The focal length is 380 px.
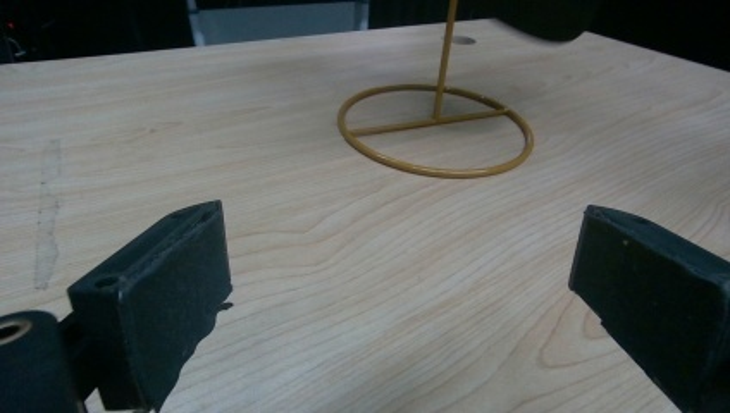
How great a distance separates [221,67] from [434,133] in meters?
0.245

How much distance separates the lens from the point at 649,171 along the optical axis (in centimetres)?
27.6

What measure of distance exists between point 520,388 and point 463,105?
266 millimetres

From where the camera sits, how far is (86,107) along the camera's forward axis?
0.310 m

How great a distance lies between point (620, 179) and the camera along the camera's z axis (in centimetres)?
26.4

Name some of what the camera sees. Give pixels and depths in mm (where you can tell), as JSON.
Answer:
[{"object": "cap", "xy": [551, 21]}, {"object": "base ring", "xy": [436, 131]}, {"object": "upright rod", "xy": [446, 52], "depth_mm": 280}]

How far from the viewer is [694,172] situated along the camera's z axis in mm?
278

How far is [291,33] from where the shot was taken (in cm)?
171.0

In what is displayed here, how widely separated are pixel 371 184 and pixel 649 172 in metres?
0.210

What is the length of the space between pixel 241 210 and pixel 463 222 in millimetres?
130

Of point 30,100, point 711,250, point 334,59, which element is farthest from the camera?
point 334,59

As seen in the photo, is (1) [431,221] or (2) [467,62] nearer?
(1) [431,221]

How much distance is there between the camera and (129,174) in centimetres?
23.9

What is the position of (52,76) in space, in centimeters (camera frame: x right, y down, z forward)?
(-30.1, -12.6, 35.7)

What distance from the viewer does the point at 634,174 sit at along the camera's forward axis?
271 mm

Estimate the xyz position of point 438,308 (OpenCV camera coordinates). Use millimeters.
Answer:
(33, 47, 171)

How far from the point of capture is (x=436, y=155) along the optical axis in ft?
0.908

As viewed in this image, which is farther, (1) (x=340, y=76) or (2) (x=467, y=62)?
(2) (x=467, y=62)
